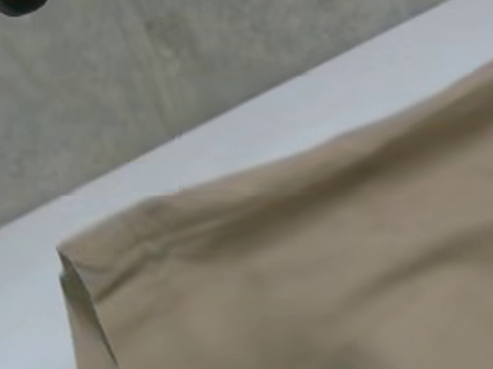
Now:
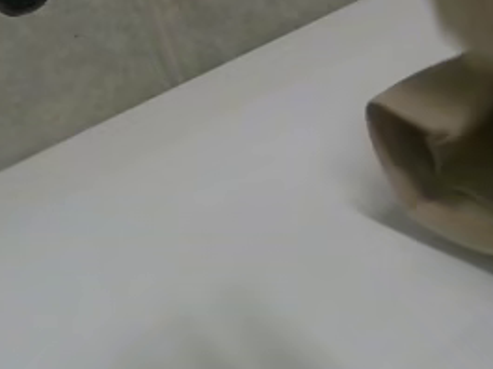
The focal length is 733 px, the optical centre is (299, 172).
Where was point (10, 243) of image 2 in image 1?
[10, 314]
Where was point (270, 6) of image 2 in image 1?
[270, 54]
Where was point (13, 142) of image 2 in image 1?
[10, 200]
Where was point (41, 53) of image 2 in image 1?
[39, 108]
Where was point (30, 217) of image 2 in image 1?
[30, 284]
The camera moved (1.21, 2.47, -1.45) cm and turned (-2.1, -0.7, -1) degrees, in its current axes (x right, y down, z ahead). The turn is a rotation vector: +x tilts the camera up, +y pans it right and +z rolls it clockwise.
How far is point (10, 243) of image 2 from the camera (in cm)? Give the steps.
Same point in image 1: (10, 314)
Lens distortion: small
Without the rotation = (10, 314) rotated by (2.1, 0.7, 1) degrees = (20, 281)
Disparity in y = 281 - 243 = 38 px
Pixels from centre = 281 - 172 = 109 px
Depth = (focal length * move down - pixels from centre * move ahead) / disparity = (733 * 2.47 - 109 * (-1.45)) / 38 = (1810.51 - (-158.05)) / 38 = 1968.56 / 38 = 51.8 cm
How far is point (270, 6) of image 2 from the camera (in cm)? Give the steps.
Same point in image 1: (270, 54)
Lens distortion: small
Without the rotation = (270, 54) rotated by (2.1, 0.7, 1) degrees = (281, 26)
Disparity in y = 26 - 6 = 20 px
Pixels from centre = 26 - 172 = -146 px
Depth = (focal length * move down - pixels from centre * move ahead) / disparity = (733 * 2.47 - (-146) * (-1.45)) / 20 = (1810.51 - 211.7) / 20 = 1598.81 / 20 = 79.9 cm
